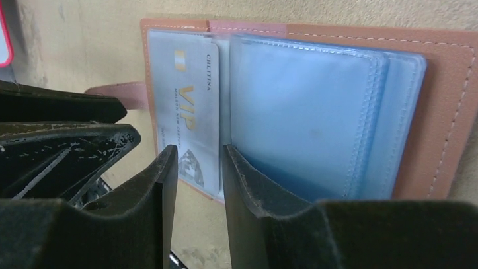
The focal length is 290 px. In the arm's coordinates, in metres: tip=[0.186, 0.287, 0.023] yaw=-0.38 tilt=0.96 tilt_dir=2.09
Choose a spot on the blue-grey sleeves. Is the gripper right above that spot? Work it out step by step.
Blue-grey sleeves: at (301, 115)
Where the gripper would land: (212, 144)
Offset right in the picture ≈ 0.050 m
Offset up in the picture ≈ 0.030 m
Picture right, in the arm's axes = (cos(yaw), sin(yaw)) = (cos(-0.38), sin(-0.38)) = (0.929, -0.371)
Picture up, in the arm's axes = (-sin(yaw), cos(yaw)) = (0.371, 0.929)
Move = offset right × picture right + offset up × picture up = 0.050 × (0.929, -0.371) + 0.030 × (0.371, 0.929) = (0.058, 0.009) m
New position = tip + move = (0.186, 0.287) + (0.058, 0.009) = (0.244, 0.296) m
Length of the move = √(0.058² + 0.009²) = 0.059 m
Lined up (within 0.02 m)? 0.059 ≥ 0.02, so no
